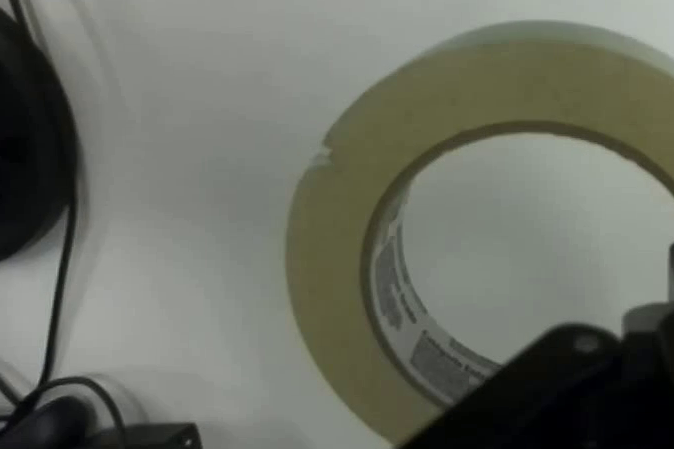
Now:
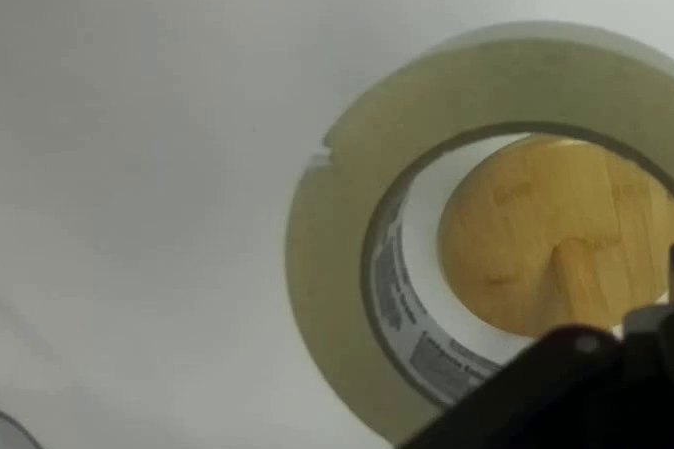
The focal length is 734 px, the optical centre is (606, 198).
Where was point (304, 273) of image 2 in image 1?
moved
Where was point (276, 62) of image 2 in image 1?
[595, 254]
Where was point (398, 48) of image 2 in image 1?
out of view
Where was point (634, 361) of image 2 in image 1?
on the gripper
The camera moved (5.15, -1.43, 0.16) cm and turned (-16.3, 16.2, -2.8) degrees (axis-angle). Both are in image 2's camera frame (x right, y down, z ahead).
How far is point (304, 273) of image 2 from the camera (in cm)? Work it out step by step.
Same point in image 1: it moved, so can't triangulate
Depth by eye ≈ 15.9 cm
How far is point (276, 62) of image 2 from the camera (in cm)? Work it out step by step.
Same point in image 1: (595, 254)
Lens distortion: small
Without the rotation = (595, 254) rotated by (16.3, -16.2, 2.8) degrees = (379, 33)
Parallax in x = 379 - 276 = 103 px
Pixels from centre = 379 - 606 = -227 px
Depth = (focal length × move right - pixels from centre × move ahead) / parallax = (734 × 5.15 - (-227) × 0.16) / 103 = (3780.1 - (-36.32)) / 103 = 3816.42 / 103 = 37.1 cm
